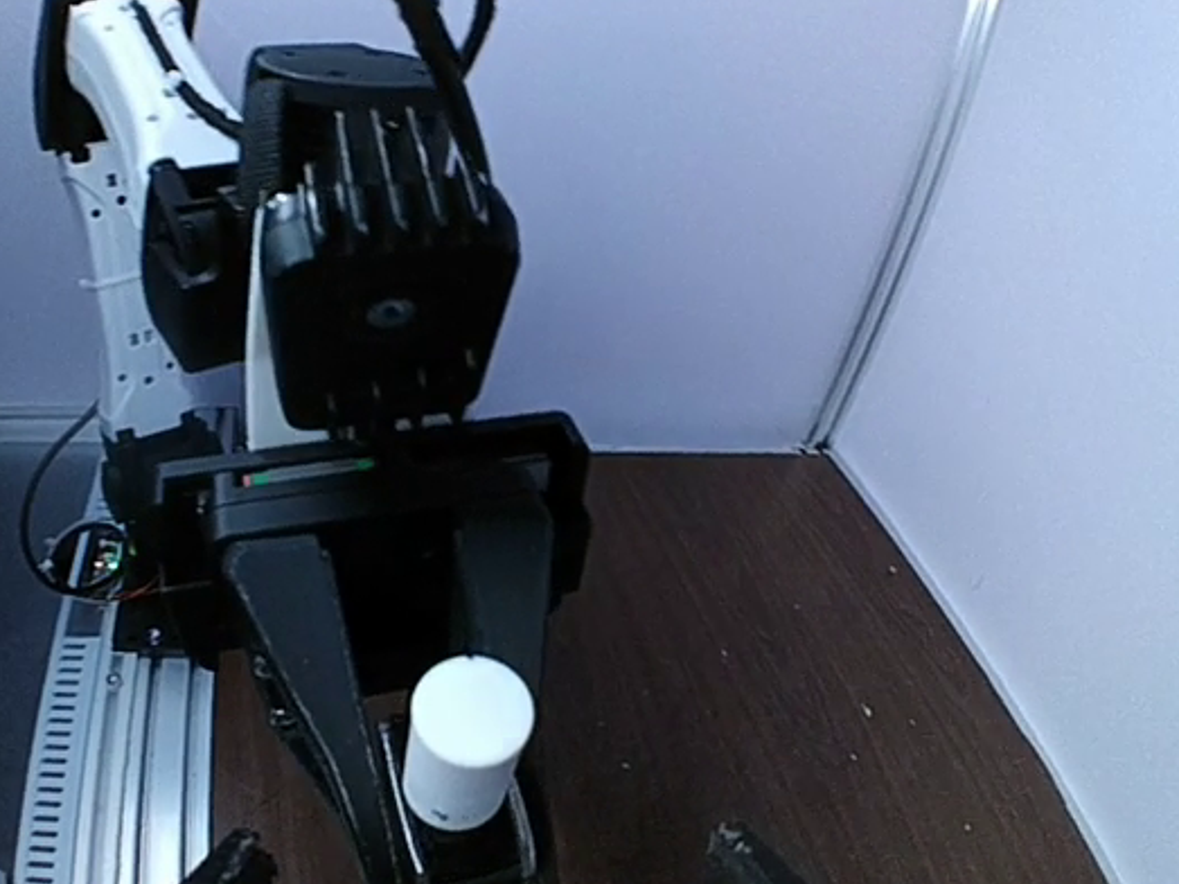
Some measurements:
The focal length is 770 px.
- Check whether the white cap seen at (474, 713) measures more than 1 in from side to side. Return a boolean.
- false
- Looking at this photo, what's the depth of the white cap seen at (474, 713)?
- 9.4 cm
